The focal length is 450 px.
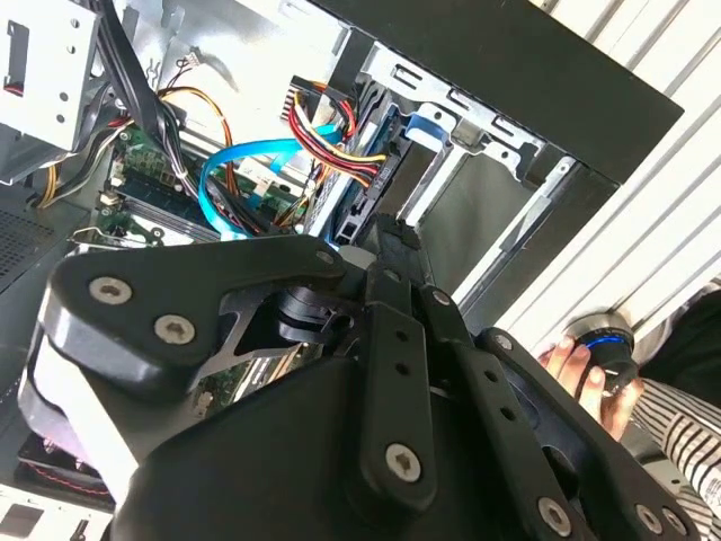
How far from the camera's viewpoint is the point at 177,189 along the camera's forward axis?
0.350m

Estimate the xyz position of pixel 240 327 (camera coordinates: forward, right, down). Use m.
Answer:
(0.096, -0.025, 0.013)

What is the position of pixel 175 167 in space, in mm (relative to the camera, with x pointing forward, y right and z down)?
(280, -115, -64)

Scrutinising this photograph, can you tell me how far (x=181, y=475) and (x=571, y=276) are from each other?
441mm

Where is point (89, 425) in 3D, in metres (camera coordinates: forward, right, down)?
(0.064, -0.039, 0.023)

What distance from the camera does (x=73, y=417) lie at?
0.066 metres

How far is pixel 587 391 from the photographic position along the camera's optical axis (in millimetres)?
420

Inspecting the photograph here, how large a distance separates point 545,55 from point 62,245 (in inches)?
14.14

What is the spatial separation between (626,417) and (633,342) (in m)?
0.081

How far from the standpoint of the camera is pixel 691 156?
0.365 m

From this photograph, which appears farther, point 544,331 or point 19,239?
point 544,331

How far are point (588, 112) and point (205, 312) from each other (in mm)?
166

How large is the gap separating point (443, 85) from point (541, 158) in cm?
5.4

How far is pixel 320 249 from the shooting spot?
117 mm

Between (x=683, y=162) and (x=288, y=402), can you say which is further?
(x=683, y=162)

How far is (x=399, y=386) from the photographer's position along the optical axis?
7.7cm

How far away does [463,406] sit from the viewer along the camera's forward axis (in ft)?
0.294

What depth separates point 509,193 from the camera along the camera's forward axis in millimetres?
262

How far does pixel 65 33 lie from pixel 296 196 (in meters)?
0.217

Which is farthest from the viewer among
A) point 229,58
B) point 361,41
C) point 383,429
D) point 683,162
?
point 683,162

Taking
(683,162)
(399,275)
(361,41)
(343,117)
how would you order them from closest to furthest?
(399,275), (361,41), (343,117), (683,162)

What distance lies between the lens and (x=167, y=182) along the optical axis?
13.81 inches
